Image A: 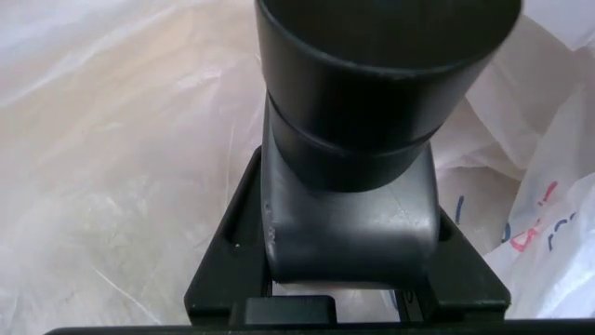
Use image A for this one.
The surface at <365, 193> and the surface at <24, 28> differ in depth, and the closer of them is the surface at <365, 193>.
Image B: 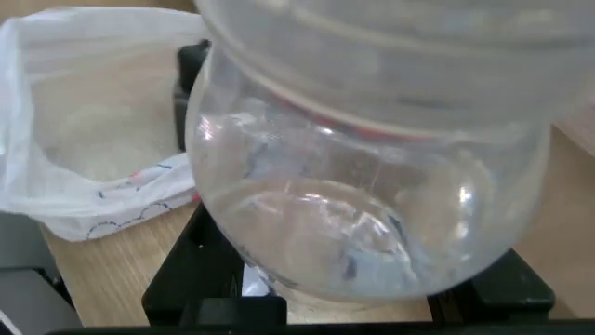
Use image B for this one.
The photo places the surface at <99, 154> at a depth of thirty-eight centimetres.
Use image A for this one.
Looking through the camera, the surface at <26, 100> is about fourteen centimetres away.
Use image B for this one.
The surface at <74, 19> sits thirty-two centimetres from the camera.
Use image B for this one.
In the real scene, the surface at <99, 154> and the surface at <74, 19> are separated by sixteen centimetres, point to point.
